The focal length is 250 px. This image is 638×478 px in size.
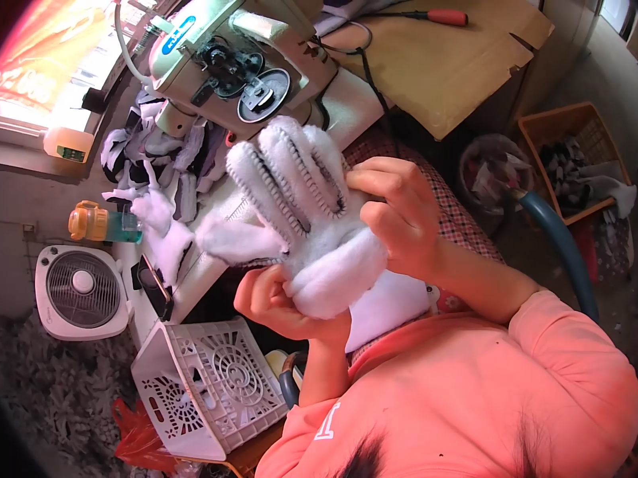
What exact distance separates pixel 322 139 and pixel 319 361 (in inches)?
9.84

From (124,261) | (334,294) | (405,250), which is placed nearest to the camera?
(405,250)

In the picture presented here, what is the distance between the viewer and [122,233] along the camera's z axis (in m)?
0.540

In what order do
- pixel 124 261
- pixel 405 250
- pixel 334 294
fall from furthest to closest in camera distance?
pixel 124 261
pixel 334 294
pixel 405 250

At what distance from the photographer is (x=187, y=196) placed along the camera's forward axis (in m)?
0.400

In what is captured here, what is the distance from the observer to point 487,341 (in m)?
0.195

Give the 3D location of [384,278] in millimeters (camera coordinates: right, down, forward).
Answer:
(110, 67, 396)

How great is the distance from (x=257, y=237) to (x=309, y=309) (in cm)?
7.5

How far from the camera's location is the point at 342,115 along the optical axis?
0.312 m

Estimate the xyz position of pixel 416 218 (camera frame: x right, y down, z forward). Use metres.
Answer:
(0.069, -0.015, 0.165)

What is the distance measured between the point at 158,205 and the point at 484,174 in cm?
85.9

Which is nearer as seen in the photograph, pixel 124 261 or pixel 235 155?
pixel 235 155

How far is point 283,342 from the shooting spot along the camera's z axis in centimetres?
62.5

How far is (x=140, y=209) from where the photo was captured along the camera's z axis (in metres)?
0.401

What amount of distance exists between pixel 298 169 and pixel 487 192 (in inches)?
27.09

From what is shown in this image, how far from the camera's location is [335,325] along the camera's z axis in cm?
23.4

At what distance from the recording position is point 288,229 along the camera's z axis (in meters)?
0.191

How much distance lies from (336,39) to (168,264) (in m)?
0.516

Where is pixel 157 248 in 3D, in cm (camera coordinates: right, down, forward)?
(-34.0, 2.2, 43.5)

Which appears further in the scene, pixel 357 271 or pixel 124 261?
pixel 124 261

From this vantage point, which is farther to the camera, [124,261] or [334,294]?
[124,261]

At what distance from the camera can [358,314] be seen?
0.382 m

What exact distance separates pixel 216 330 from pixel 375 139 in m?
0.598
